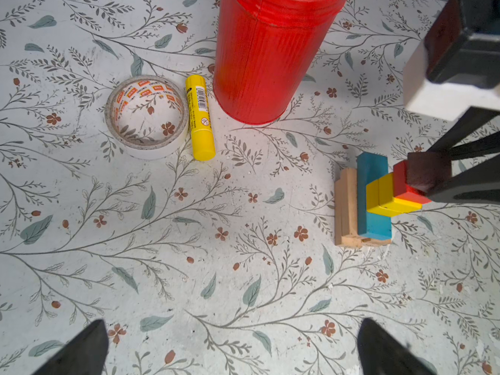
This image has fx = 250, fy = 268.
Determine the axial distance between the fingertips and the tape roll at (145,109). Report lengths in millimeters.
Along the gripper's pointing direction, the tape roll at (145,109) lies ahead of the fingertips by 260 mm.
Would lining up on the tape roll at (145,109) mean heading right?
No
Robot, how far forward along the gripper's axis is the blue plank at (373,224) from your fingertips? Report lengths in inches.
Along the gripper's pointing direction, the blue plank at (373,224) lies ahead of the fingertips by 6.2 in.
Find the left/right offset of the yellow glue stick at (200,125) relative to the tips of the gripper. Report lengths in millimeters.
Taken left-right from the claw, the yellow glue stick at (200,125) is located 32 mm to the left.
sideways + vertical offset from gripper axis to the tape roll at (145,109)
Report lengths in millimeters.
The sideways and vertical offset from the gripper's axis to the tape roll at (145,109) is 102 mm to the left and 31 mm up.
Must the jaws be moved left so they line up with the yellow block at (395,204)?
No
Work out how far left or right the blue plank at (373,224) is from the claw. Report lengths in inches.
The lateral move that lines the hand up with the blue plank at (373,224) is 5.9 in to the right.
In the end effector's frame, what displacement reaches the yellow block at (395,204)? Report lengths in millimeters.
In the gripper's frame, the offset from the fingertips to the yellow block at (395,204) is 155 mm to the right, 29 mm down and 142 mm forward.
